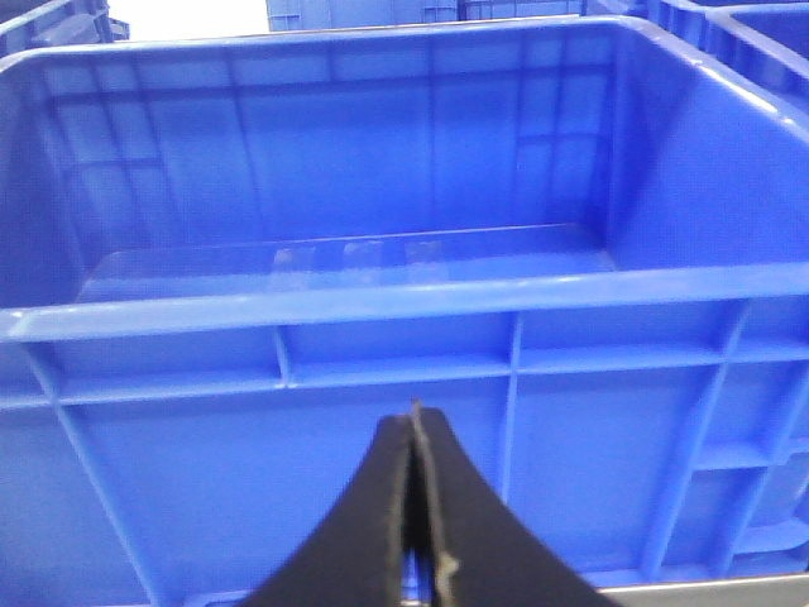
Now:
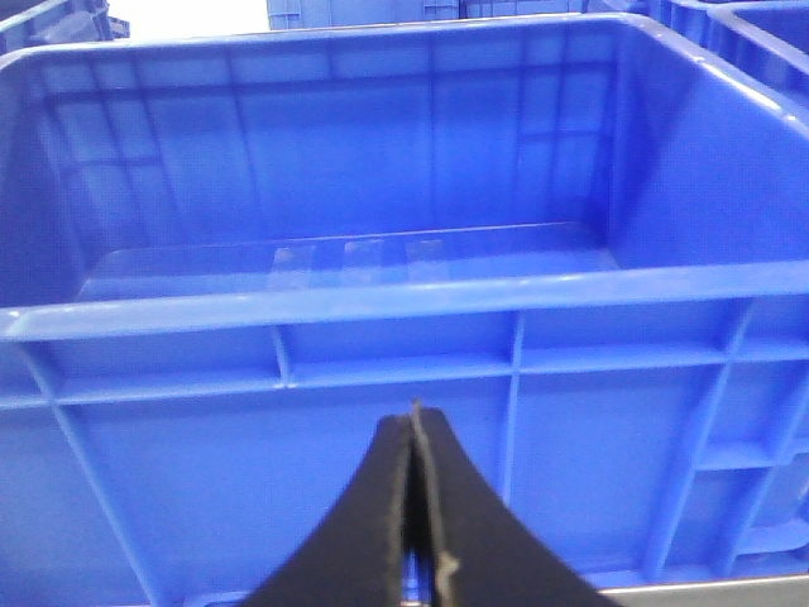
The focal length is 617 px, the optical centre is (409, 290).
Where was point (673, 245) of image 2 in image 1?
[671, 247]
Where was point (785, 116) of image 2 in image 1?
[782, 119]
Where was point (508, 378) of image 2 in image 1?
[507, 379]
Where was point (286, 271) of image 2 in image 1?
[286, 272]
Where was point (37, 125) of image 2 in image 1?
[38, 127]
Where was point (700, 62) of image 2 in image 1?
[698, 65]
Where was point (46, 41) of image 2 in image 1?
[47, 43]
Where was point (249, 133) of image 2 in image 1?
[250, 135]
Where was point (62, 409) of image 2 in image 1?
[64, 409]
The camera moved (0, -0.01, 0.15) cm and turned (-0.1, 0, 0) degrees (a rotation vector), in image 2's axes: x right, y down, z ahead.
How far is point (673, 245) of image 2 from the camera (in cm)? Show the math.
Same point in image 1: (671, 247)
Lens distortion: small
With the camera's turn undone = (671, 247) rotated by (0.1, 0, 0) degrees = (671, 246)
Disparity in x = 671 - 673 = -2 px, too small to triangulate
Depth ≈ 35.0 cm
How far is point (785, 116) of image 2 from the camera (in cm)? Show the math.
Same point in image 1: (782, 119)
Lens distortion: small
With the camera's turn undone = (782, 119) rotated by (0.1, 0, 0) degrees = (782, 118)
Disparity in x = 782 - 785 = -3 px, too small to triangulate
Depth ≈ 24.8 cm
